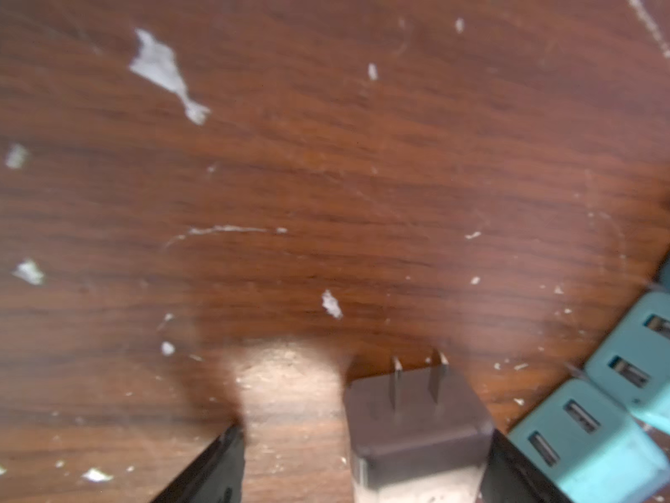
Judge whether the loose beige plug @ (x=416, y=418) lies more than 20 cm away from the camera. no
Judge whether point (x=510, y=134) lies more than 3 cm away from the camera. yes
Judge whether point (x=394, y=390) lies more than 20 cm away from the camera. no
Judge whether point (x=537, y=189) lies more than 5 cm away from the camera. yes
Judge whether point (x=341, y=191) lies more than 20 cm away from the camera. no
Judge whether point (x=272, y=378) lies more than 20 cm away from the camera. no
